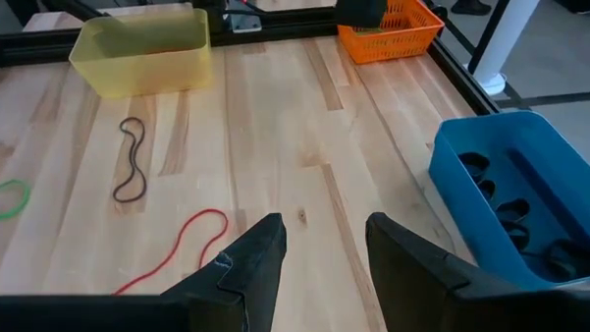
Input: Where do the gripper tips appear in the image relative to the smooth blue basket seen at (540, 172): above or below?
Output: below
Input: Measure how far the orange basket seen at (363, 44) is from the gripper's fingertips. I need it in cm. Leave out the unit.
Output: 44.9
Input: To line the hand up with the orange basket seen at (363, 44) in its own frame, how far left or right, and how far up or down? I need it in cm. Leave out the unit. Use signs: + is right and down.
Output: (8.7, -6.9)
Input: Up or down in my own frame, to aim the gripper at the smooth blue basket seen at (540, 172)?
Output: down
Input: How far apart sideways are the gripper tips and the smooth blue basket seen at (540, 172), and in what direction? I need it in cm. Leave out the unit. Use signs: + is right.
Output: 26.4
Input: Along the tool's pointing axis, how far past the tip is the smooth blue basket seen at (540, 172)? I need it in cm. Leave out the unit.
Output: 24.5
